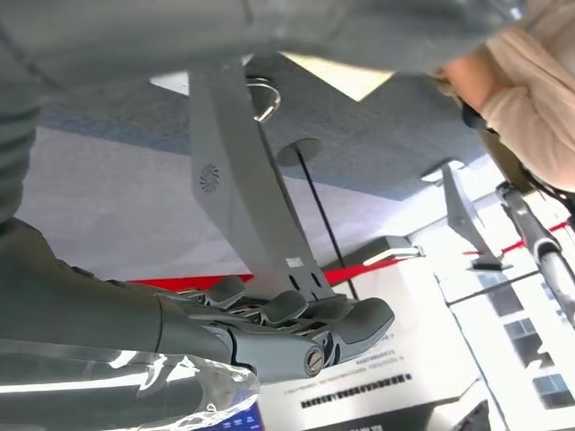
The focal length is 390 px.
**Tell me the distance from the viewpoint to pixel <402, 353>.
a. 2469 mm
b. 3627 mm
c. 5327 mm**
c

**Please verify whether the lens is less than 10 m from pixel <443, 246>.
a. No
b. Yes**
b

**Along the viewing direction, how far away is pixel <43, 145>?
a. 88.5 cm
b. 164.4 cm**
b

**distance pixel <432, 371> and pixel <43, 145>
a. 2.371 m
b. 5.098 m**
b

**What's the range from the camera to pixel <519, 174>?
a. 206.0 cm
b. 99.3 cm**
a

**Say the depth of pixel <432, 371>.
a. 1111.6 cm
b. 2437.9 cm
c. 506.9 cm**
c

